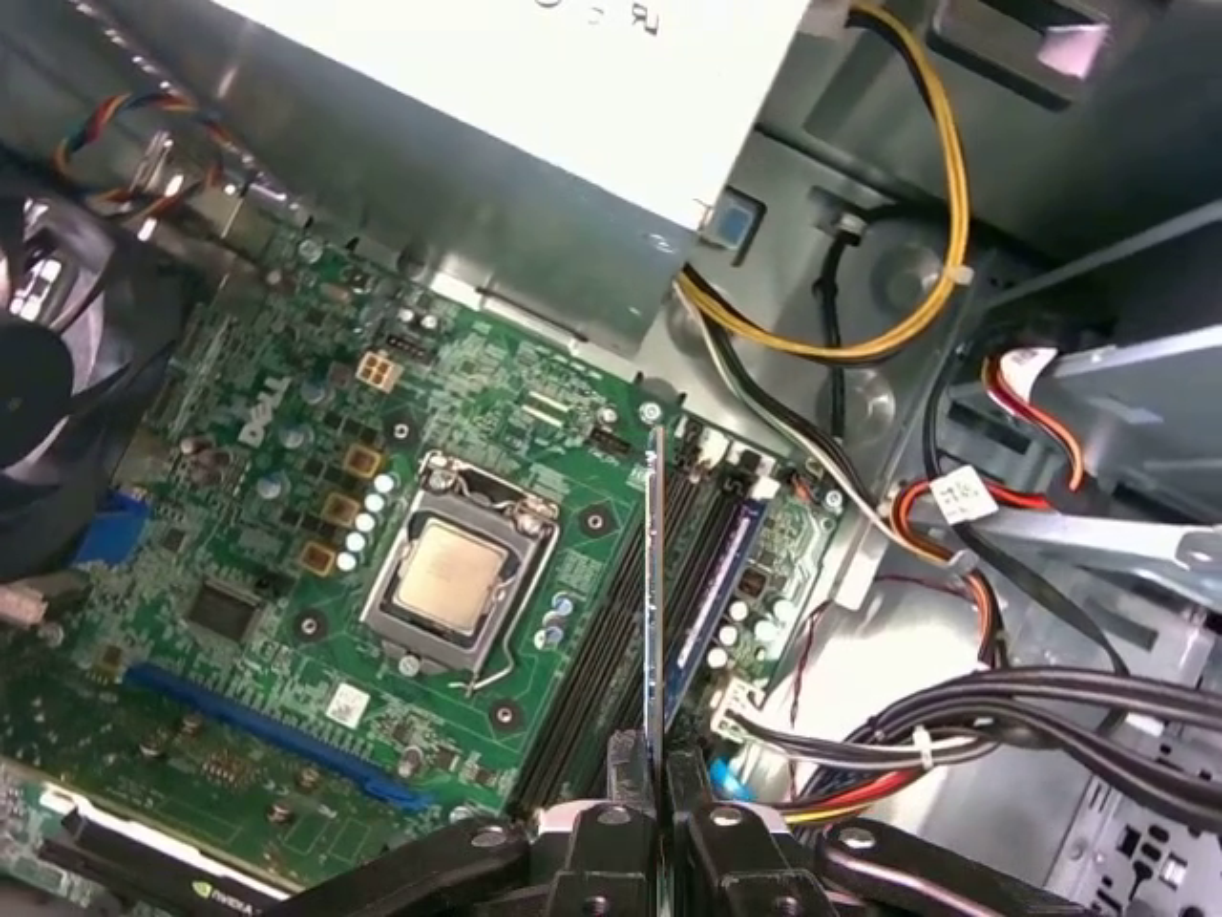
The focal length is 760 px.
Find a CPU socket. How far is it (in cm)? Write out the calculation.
Location: (472, 545)
Endpoints: (422, 659), (499, 478)
Apparent size = sqrt((499 - 422)^2 + (659 - 478)^2) = 197 px
Real size: about 6.7 cm
Depth = focal length * real size / apparent size = 760 * 6.7 / 197 = 25.8 cm
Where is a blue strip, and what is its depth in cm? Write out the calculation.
Location: (146, 677)
Endpoints: (131, 668), (427, 806)
Apparent size = sqrt((427 - 131)^2 + (806 - 668)^2) = 327 px
Real size: about 10.9 cm
Depth = focal length * real size / apparent size = 760 * 10.9 / 327 = 25.3 cm
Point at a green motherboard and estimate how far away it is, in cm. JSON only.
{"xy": [392, 486], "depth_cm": 25.7}
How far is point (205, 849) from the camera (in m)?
0.190
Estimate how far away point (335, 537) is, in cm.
26.2
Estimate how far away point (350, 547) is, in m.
0.256
